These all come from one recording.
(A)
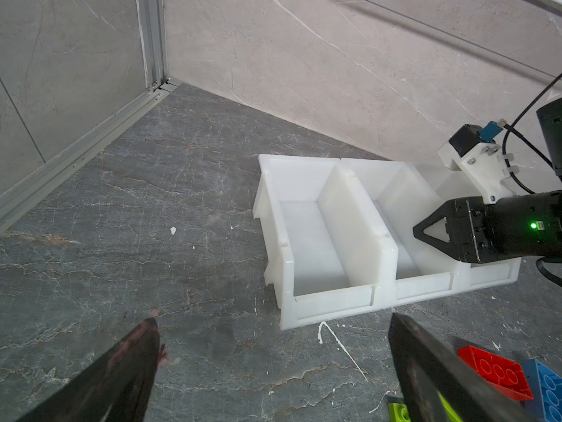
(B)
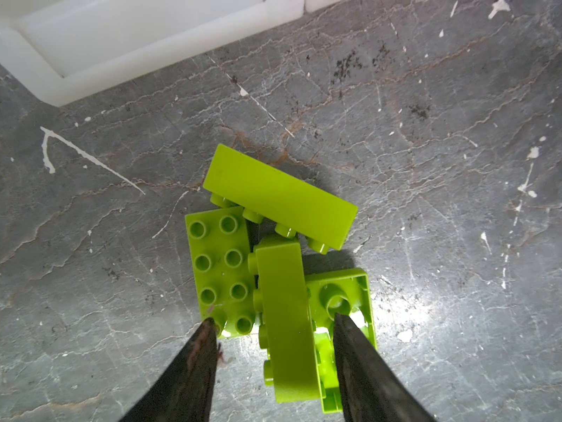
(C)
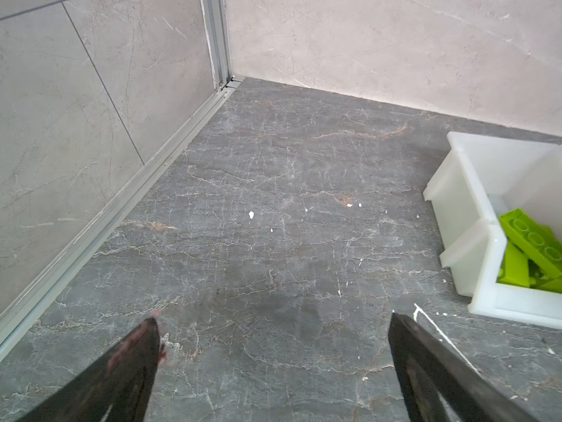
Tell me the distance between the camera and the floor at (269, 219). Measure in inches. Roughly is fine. 12
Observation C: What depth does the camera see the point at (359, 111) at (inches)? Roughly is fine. 17
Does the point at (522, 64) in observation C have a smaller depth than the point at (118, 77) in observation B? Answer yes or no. no
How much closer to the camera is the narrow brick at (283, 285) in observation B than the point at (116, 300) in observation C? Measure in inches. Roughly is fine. 5
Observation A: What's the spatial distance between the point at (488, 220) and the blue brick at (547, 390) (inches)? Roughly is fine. 8
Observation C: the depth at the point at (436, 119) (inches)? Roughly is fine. 17
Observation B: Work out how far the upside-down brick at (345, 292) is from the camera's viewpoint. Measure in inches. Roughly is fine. 5
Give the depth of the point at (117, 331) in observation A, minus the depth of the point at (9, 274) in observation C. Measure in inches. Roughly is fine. -2
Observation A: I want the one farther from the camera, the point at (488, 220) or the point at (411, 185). point at (411, 185)
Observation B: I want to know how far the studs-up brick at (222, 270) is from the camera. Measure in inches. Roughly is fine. 5
